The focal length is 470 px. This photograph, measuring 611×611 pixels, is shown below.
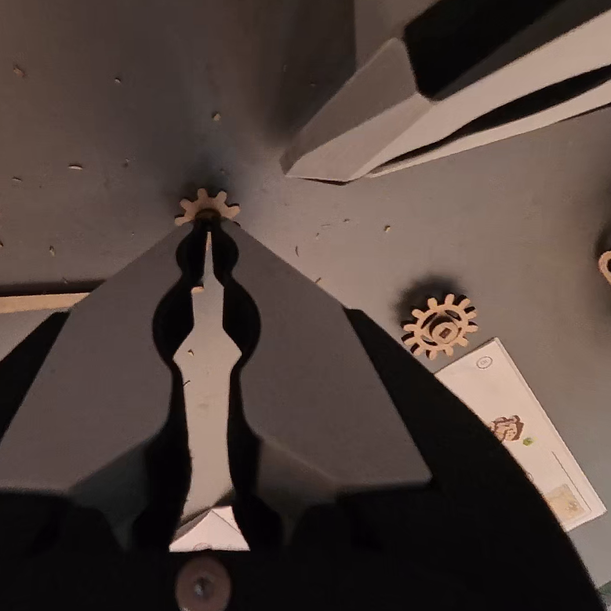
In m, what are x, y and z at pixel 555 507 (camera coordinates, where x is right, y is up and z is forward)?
(0.121, -0.100, 0.283)

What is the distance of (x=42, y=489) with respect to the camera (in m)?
0.060

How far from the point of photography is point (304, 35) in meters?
0.139

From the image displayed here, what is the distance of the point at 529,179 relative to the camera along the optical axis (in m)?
0.183

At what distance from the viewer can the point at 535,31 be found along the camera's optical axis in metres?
0.069

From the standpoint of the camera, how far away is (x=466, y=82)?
0.080 m

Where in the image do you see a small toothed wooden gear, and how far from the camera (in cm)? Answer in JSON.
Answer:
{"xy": [206, 205], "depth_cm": 15.4}

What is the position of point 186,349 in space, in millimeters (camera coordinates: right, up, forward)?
(-50, -17, 186)

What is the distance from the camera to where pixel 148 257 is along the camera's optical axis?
0.107 m

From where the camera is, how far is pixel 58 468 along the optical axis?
0.063 meters

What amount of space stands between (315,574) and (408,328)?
0.144 meters

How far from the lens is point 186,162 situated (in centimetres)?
14.9
